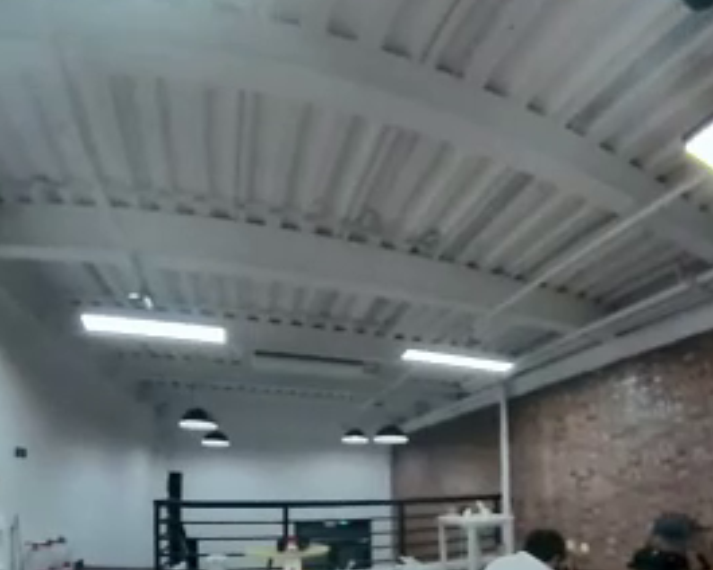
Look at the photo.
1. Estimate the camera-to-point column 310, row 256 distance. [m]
The camera sees point column 310, row 256 at a depth of 3.01 m.
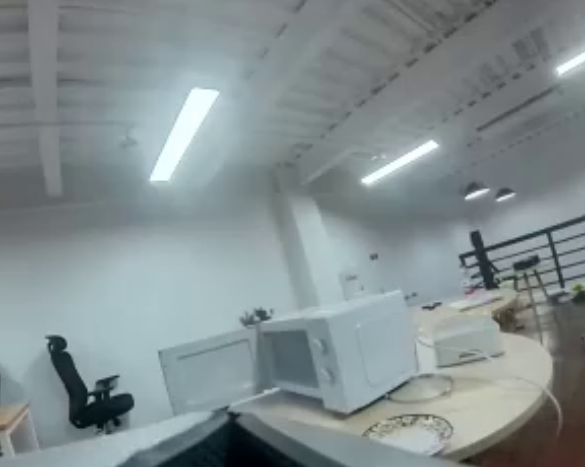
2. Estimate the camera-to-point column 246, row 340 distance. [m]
The camera sees point column 246, row 340 at a depth of 0.99 m.
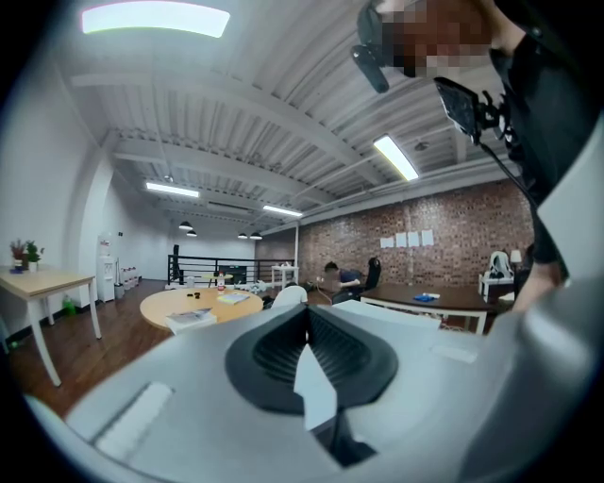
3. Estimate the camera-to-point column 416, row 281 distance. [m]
The camera sees point column 416, row 281 at a depth of 2.31 m.
